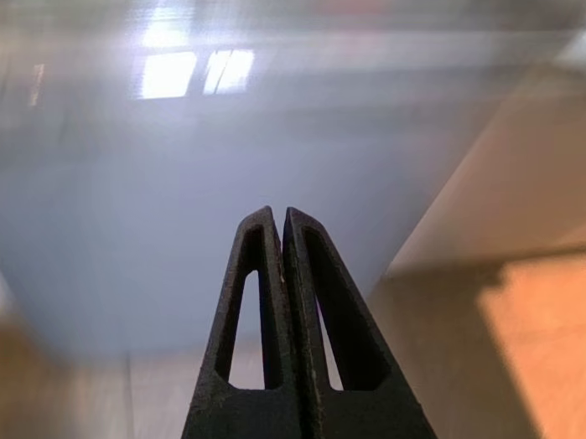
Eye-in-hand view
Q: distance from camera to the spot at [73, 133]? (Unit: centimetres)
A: 47.9 centimetres
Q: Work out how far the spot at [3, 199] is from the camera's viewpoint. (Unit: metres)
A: 0.524 metres
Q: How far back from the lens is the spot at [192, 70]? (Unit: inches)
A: 18.2 inches
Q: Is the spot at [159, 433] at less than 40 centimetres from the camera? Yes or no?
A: no
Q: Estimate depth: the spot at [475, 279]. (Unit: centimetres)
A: 126.0 centimetres
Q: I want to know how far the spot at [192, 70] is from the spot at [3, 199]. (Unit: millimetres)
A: 243 millimetres
